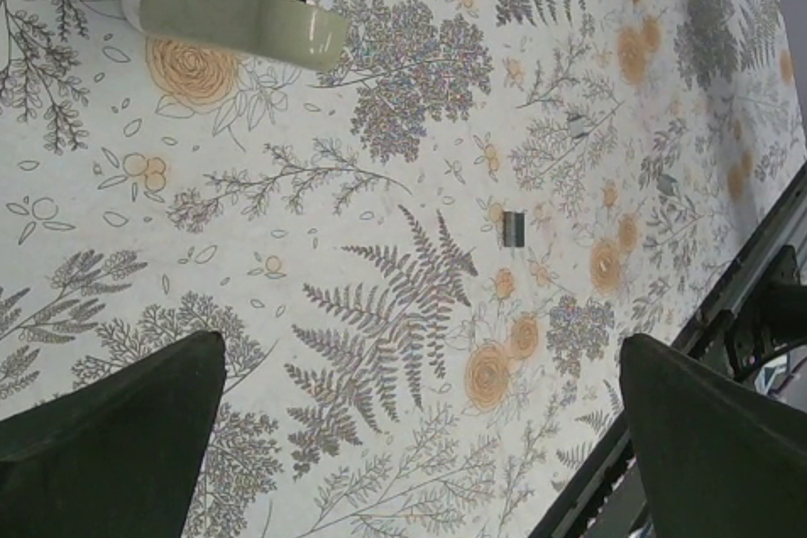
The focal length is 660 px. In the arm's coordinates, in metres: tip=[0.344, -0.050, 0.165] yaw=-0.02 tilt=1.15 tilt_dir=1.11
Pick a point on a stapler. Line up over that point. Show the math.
Stapler: at (263, 14)
Spot straight below the gripper: (154, 332)
Offset right in the picture: about -0.019 m, after correcting for the viewing angle (in raw pixels, the point is right of the landing spot)
Offset up in the picture: about 0.086 m
Picture right, in the arm's axes = (cos(yaw), sin(yaw)) = (cos(-0.02), sin(-0.02)) = (1.000, -0.020)
Picture up, in the arm's axes = (-sin(yaw), cos(yaw)) = (0.020, 1.000)
Move = offset right * picture right + offset up * picture up = -0.019 * (1.000, -0.020) + 0.086 * (0.020, 1.000) = (-0.017, 0.086) m
Goal = tip + move = (0.344, -0.050) + (-0.017, 0.086) = (0.327, 0.036) m
Distance to move = sqrt((-0.017)^2 + 0.086^2) = 0.088 m
Lined up already (within 0.02 m)? 0.088 >= 0.02, so no
